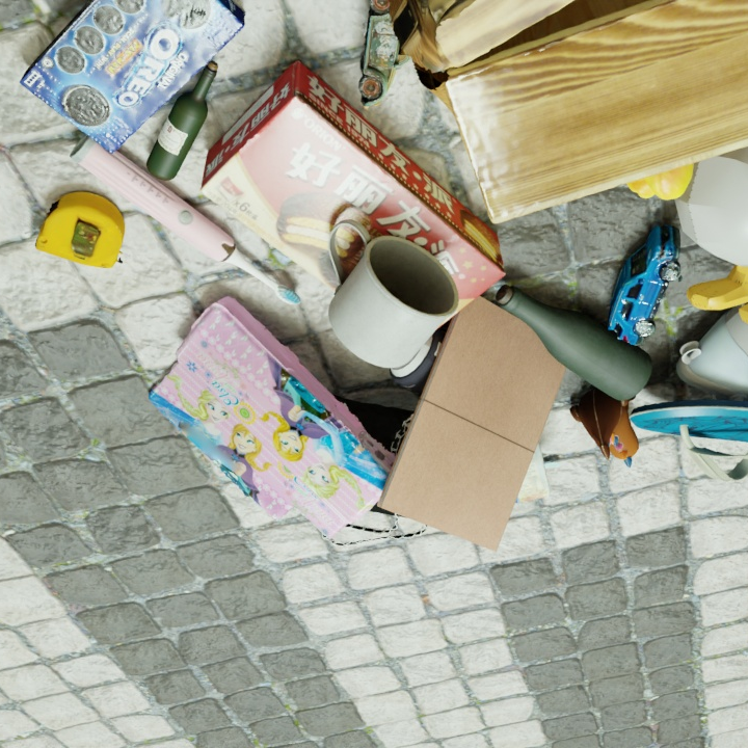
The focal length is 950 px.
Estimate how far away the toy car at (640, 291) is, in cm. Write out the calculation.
Edge pixels: (673, 225), (619, 339)
Real span across the line of sight ≈ 11.3 cm
Span in pixels = √((673 - 619)² + (339 - 225)²) = 126 px
Distance from the camera = focal length · real span / span in pixels = 950 · 11.3 / 126 = 85.2 cm
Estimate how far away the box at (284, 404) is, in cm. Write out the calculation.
Edge pixels: (187, 334), (370, 510)
Real span across the line of sight ≈ 23.6 cm
Span in pixels = √((370 - 187)² + (510 - 334)²) = 254 px
Distance from the camera = focal length · real span / span in pixels = 950 · 23.6 / 254 = 88.3 cm
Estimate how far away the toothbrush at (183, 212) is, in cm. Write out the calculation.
Edge pixels: (77, 144), (299, 299)
Real span across the line of sight ≈ 22.5 cm
Span in pixels = √((299 - 77)² + (299 - 144)²) = 271 px
Distance from the camera = focal length · real span / span in pixels = 950 · 22.5 / 271 = 78.9 cm
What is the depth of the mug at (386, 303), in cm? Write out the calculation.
Edge pixels: (428, 252), (357, 358)
Real span across the line of sight ≈ 10.0 cm
Span in pixels = √((428 - 357)² + (358 - 252)²) = 128 px
Distance from the camera = focal length · real span / span in pixels = 950 · 10.0 / 128 = 74.2 cm
